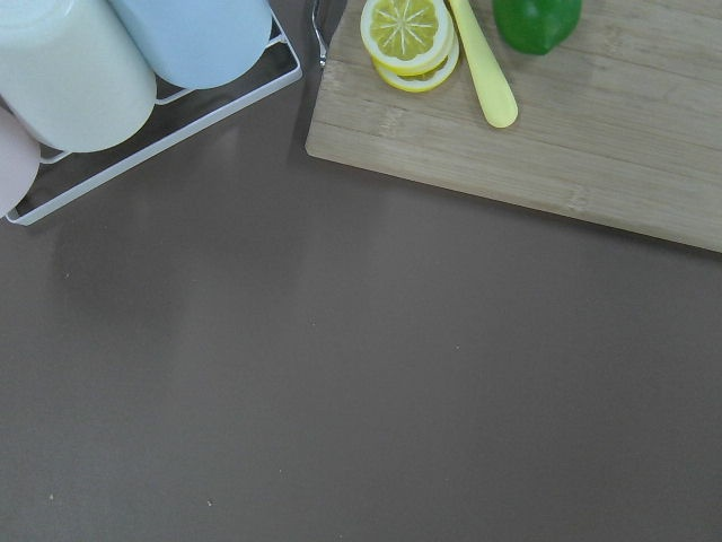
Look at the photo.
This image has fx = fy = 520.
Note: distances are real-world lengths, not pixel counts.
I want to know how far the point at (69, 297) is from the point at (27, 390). Measured in 3D, the distance from the point at (69, 297) to the point at (27, 390) is 71 millimetres.
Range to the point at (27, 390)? The depth of the point at (27, 390) is 369 millimetres.
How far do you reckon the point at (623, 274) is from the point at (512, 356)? The point at (512, 356) lies at a distance from the point at (623, 274) of about 96 millimetres.
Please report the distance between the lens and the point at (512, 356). Along the camera's viewing axis, the point at (512, 356) is 362 millimetres out.
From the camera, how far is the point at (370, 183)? The point at (370, 183) appears at a camera distance of 372 millimetres.
